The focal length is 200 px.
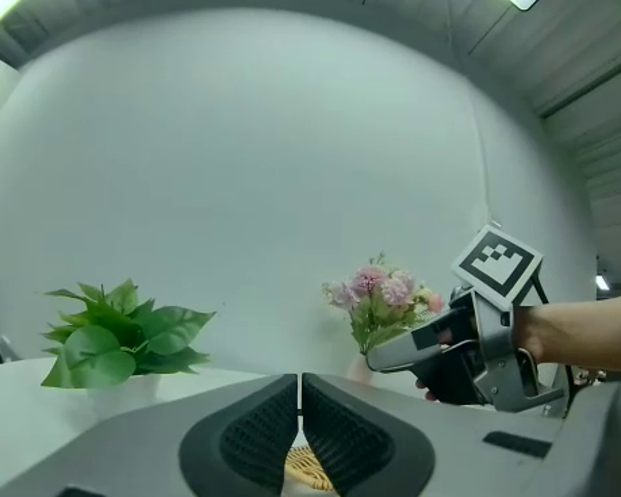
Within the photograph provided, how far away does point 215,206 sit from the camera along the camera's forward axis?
49.2 cm

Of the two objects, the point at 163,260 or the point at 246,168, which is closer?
the point at 163,260

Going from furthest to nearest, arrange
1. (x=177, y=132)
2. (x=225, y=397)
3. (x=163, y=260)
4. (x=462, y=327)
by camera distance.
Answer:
(x=177, y=132), (x=163, y=260), (x=462, y=327), (x=225, y=397)

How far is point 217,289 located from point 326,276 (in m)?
0.27

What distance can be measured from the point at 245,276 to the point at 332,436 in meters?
0.44

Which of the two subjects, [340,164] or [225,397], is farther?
[340,164]

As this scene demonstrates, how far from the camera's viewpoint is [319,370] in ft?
1.52

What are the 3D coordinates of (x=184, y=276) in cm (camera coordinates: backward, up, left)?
(-44.9, -6.4, 30.9)

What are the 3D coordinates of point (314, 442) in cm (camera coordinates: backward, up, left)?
(-7.9, -10.0, -0.3)

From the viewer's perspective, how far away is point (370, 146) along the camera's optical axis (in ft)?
1.97

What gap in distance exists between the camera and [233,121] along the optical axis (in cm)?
54.3

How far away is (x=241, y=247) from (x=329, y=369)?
1.257 ft

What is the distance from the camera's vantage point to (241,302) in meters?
0.46

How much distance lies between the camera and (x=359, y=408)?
6.3 cm

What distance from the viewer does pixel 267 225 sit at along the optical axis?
506mm

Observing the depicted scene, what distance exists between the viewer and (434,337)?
0.16 m

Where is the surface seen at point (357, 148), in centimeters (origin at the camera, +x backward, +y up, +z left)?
(-59.1, 30.3, -14.2)

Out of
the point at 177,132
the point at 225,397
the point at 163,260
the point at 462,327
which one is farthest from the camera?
the point at 177,132

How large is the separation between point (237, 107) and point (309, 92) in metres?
0.23

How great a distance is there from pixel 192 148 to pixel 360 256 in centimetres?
55.5

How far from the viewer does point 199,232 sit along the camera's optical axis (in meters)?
0.47

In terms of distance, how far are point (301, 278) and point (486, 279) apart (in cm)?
39.8

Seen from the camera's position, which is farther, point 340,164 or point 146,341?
point 340,164
